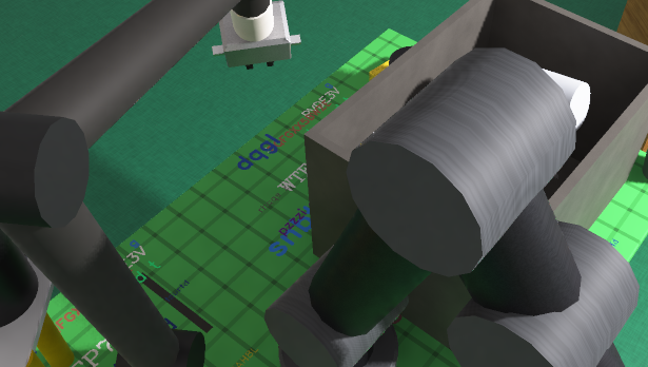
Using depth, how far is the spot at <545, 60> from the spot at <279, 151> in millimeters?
Straight-line distance, the spot at <545, 60> to the spot at <279, 151>: 397 mm.

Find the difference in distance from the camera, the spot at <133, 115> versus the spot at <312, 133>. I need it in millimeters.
Along the optical axis, the spot at <133, 115> is offset behind the spot at <312, 133> by 1378 mm.

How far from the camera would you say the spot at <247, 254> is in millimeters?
The depth of the spot at <247, 254> is 938 mm.

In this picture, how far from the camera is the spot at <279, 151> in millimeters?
The camera is separated from the spot at <279, 151> by 1059 mm.

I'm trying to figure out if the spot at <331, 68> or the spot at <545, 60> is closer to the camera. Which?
Out of the spot at <331, 68> and the spot at <545, 60>, closest to the camera is the spot at <545, 60>.

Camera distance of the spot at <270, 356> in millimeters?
From the lens, the spot at <270, 356> is about 840 mm away.

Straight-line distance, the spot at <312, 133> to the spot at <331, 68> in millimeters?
The 3D distance between the spot at <312, 133> and the spot at <331, 68> comes to 1527 mm.

